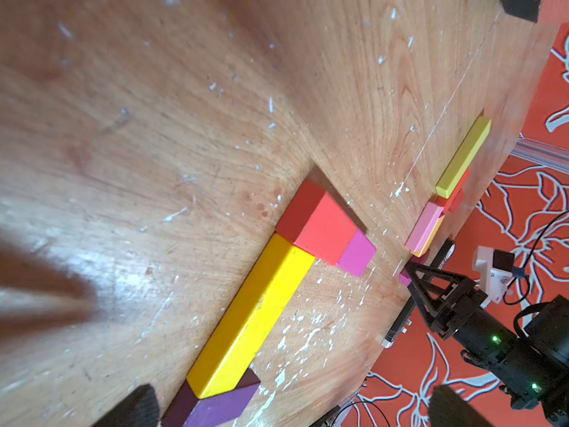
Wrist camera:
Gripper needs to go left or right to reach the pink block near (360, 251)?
Right.

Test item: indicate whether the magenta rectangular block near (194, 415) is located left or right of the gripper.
Left.

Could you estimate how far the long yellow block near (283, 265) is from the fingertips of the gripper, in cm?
6.1cm.

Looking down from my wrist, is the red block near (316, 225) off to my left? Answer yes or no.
No.

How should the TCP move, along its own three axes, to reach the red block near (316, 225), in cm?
1.3cm right, 2.9cm up and 7.1cm forward.

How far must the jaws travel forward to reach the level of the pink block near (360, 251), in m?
0.122m.

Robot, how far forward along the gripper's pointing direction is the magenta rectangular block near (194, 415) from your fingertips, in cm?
3.2cm.

